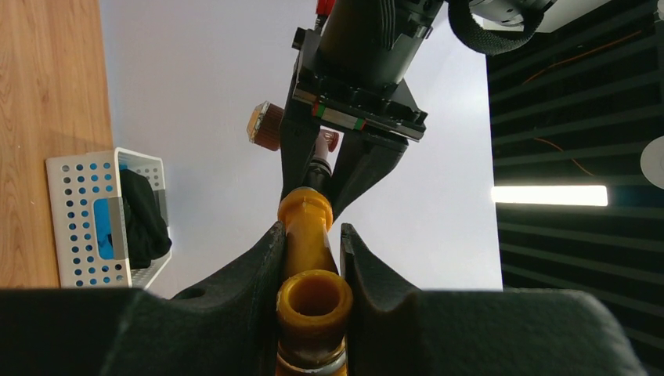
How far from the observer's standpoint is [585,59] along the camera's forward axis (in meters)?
1.78

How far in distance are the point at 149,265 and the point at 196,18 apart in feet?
1.72

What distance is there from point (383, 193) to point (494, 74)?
2.00 metres

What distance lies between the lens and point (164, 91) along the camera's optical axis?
0.71m

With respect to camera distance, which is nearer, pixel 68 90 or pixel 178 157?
pixel 68 90

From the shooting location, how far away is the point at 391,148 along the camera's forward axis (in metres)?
0.20

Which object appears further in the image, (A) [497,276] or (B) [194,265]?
(A) [497,276]

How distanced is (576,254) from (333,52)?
7.490ft

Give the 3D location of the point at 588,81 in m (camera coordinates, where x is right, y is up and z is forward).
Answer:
(1.384, 0.559, 1.776)

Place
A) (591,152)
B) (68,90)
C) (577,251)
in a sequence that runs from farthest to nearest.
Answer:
(577,251), (591,152), (68,90)

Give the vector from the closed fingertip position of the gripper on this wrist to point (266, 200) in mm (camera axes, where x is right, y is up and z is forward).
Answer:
(-137, -15, 623)

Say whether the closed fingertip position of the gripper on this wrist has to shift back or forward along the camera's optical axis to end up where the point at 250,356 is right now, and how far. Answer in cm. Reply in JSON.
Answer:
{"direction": "back", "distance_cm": 7.6}

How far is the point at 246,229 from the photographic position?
76.0cm

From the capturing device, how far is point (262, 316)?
0.09m

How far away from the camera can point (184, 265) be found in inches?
28.46

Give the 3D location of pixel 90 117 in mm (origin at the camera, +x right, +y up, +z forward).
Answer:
(-407, 116, 569)

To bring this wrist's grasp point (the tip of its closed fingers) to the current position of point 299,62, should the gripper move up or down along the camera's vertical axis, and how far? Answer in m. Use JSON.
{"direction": "up", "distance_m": 0.094}

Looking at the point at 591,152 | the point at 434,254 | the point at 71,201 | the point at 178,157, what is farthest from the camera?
the point at 591,152

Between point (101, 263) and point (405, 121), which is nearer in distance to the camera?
point (405, 121)

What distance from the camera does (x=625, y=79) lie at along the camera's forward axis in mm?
1616

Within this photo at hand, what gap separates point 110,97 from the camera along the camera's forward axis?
0.68 m

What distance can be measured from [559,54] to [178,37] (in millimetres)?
2080

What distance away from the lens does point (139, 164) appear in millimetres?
649

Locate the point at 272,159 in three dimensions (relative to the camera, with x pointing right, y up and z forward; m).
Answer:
(-0.131, 0.061, 0.776)

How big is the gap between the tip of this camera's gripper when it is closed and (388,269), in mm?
62

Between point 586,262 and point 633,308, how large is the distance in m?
0.28

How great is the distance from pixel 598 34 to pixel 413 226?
5.545 feet
